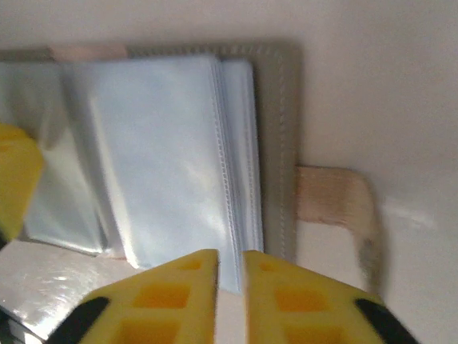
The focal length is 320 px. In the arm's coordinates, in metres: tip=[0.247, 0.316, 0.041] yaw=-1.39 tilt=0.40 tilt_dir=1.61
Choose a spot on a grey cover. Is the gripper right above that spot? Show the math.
Grey cover: pixel (280, 120)
Going straight down, the gripper lands at: (257, 218)
Error right in the image ~ 0.005 m
Error up in the image ~ 0.038 m
Image right, in the arm's axes = (cos(yaw), sin(yaw)) = (cos(-1.39), sin(-1.39)) = (0.180, -0.984)
Image up, in the arm's axes = (-sin(yaw), cos(yaw)) = (0.984, 0.180)
Move = error right * image right + error up * image up = 0.005 * (0.180, -0.984) + 0.038 * (0.984, 0.180) = (0.038, 0.002) m
Target = tip + move = (0.247, 0.316) + (0.038, 0.002) = (0.285, 0.318) m
Distance to move = sqrt(0.038**2 + 0.002**2) = 0.038 m
Lined up (within 0.02 m)? 0.038 >= 0.02, so no
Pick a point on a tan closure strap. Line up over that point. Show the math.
Tan closure strap: pixel (328, 196)
Going straight down, the gripper lands at: (257, 218)
Error right in the image ~ 0.023 m
Error up in the image ~ 0.014 m
Image right, in the arm's axes = (cos(yaw), sin(yaw)) = (cos(-1.39), sin(-1.39)) = (0.180, -0.984)
Image up, in the arm's axes = (-sin(yaw), cos(yaw)) = (0.984, 0.180)
Move = error right * image right + error up * image up = 0.023 * (0.180, -0.984) + 0.014 * (0.984, 0.180) = (0.018, -0.020) m
Target = tip + move = (0.247, 0.316) + (0.018, -0.020) = (0.265, 0.296) m
Distance to move = sqrt(0.018**2 + (-0.020)**2) = 0.027 m
Lined up already (within 0.02 m)? 0.027 >= 0.02, so no
